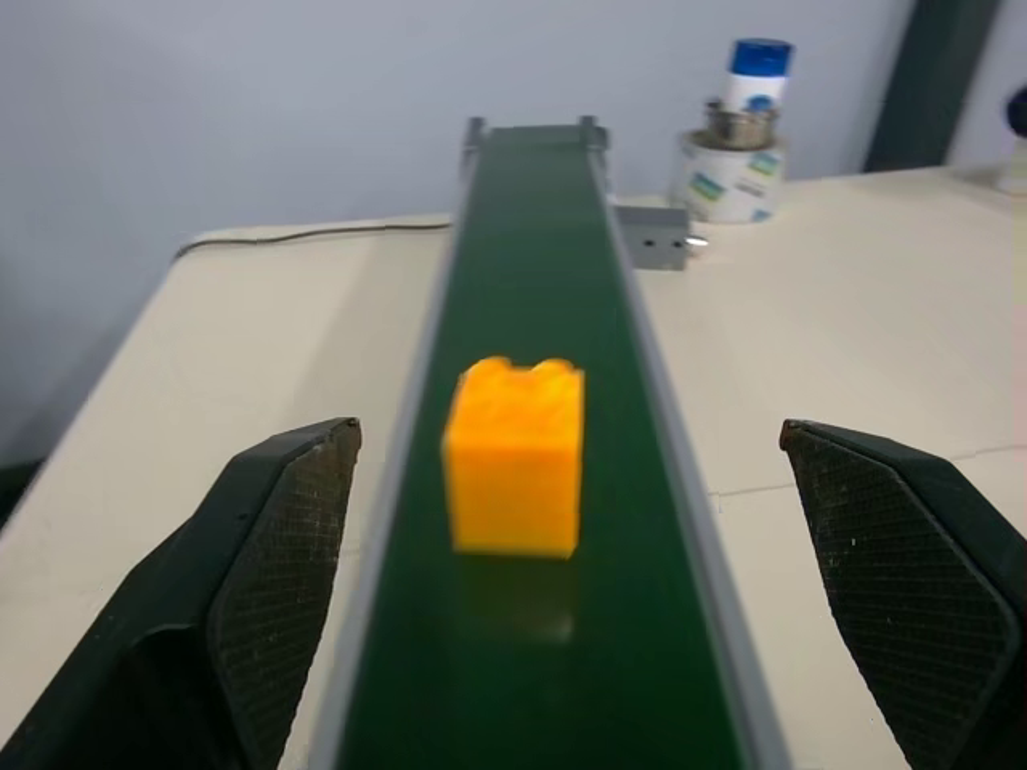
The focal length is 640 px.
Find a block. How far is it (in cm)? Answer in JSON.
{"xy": [515, 456], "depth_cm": 14.6}
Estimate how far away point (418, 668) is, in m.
0.139
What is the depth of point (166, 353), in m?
0.406
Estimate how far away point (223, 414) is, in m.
0.350
